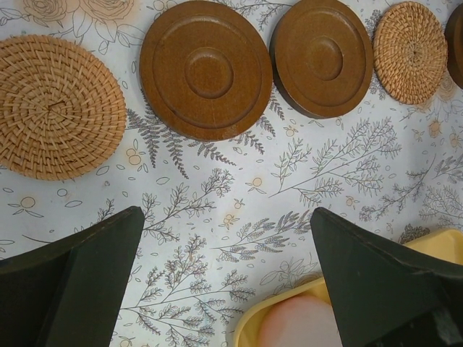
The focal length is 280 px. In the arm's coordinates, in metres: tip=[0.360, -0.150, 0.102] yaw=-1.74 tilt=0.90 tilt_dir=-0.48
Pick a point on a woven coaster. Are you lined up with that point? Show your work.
Woven coaster: at (63, 106)
Where the gripper would land if lowered straight down: (189, 196)
Error right in the image ~ -0.091 m
Error up in the image ~ 0.067 m
Image right, in the arm's axes = (cos(yaw), sin(yaw)) = (cos(-1.74), sin(-1.74)) = (-0.168, -0.986)
Image up, in the arm's axes = (-sin(yaw), cos(yaw)) = (0.986, -0.168)
Move = error right * image right + error up * image up = -0.091 * (-0.168, -0.986) + 0.067 * (0.986, -0.168) = (0.081, 0.078) m
New position = tip + move = (0.360, -0.150) + (0.081, 0.078) = (0.441, -0.072) m
Length of the move = sqrt(0.081**2 + 0.078**2) = 0.112 m
Lined up (within 0.02 m)? 0.112 >= 0.02, so no
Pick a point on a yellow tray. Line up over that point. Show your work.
Yellow tray: at (443, 245)
Where the gripper would land if lowered straight down: (189, 196)
Error right in the image ~ 0.306 m
Error up in the image ~ -0.070 m
Image right, in the arm's axes = (cos(yaw), sin(yaw)) = (cos(-1.74), sin(-1.74)) = (-0.168, -0.986)
Image up, in the arm's axes = (-sin(yaw), cos(yaw)) = (0.986, -0.168)
Move = error right * image right + error up * image up = 0.306 * (-0.168, -0.986) + (-0.070) * (0.986, -0.168) = (-0.120, -0.290) m
New position = tip + move = (0.360, -0.150) + (-0.120, -0.290) = (0.240, -0.440) m
Length of the move = sqrt((-0.120)**2 + (-0.290)**2) = 0.314 m
Lined up before the move (within 0.02 m)? 0.314 >= 0.02, so no
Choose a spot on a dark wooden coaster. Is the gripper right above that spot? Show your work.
Dark wooden coaster: at (206, 65)
Where the gripper would land if lowered straight down: (189, 196)
Error right in the image ~ 0.012 m
Error up in the image ~ 0.106 m
Image right, in the arm's axes = (cos(yaw), sin(yaw)) = (cos(-1.74), sin(-1.74)) = (-0.168, -0.986)
Image up, in the arm's axes = (-sin(yaw), cos(yaw)) = (0.986, -0.168)
Move = error right * image right + error up * image up = 0.012 * (-0.168, -0.986) + 0.106 * (0.986, -0.168) = (0.102, -0.030) m
New position = tip + move = (0.360, -0.150) + (0.102, -0.030) = (0.462, -0.180) m
Length of the move = sqrt(0.102**2 + (-0.030)**2) = 0.106 m
Lined up (within 0.02 m)? 0.106 >= 0.02, so no
